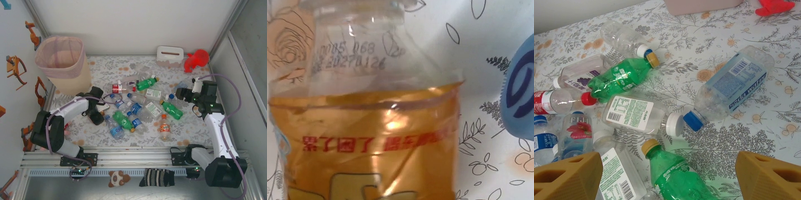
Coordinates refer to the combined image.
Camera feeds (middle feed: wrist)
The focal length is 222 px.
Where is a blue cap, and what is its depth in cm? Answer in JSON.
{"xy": [530, 91], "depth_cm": 6.0}
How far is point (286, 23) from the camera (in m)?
0.09
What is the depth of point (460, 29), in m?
0.08
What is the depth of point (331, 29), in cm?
9.1
